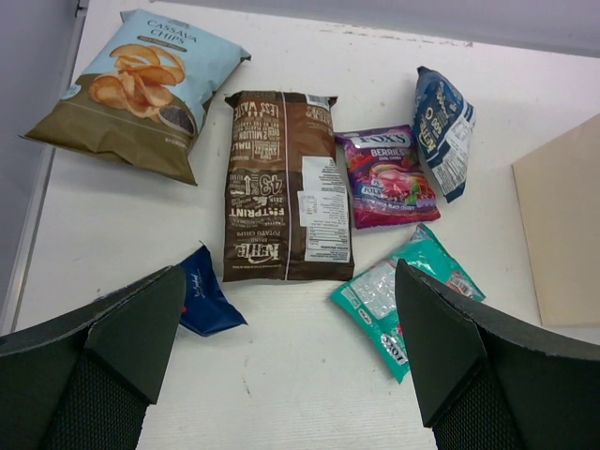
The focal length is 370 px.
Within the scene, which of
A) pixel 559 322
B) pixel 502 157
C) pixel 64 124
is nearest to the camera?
pixel 64 124

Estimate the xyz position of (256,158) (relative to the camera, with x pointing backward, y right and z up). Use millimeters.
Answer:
(-473, -64, 89)

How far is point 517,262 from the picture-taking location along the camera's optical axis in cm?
54.5

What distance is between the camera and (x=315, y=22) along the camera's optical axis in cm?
62.6

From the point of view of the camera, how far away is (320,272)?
0.47 metres

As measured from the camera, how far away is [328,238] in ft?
1.55

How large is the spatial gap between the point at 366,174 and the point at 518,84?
392 millimetres

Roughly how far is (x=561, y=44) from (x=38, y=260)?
0.97 m

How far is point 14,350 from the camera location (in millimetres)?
69

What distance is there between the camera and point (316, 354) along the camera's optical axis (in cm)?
45.5

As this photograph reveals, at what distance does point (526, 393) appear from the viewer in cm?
6.6

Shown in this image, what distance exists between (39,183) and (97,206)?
82 mm

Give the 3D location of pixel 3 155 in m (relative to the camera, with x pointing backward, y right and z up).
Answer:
(-0.429, -0.360, 0.087)

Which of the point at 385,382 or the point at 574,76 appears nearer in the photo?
the point at 385,382

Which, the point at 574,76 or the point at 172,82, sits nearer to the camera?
the point at 172,82

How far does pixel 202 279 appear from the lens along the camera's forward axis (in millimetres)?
421

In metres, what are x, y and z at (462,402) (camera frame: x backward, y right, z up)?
(-0.089, 0.039, -0.043)

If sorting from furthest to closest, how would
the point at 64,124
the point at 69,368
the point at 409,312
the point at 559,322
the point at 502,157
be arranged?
the point at 502,157 → the point at 559,322 → the point at 64,124 → the point at 409,312 → the point at 69,368

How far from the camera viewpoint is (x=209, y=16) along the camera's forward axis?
59.4 cm

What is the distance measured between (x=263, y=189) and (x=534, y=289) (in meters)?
0.42

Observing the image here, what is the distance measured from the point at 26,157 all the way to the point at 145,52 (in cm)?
20.8

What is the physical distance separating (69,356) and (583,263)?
552 mm

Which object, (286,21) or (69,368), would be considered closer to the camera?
(69,368)
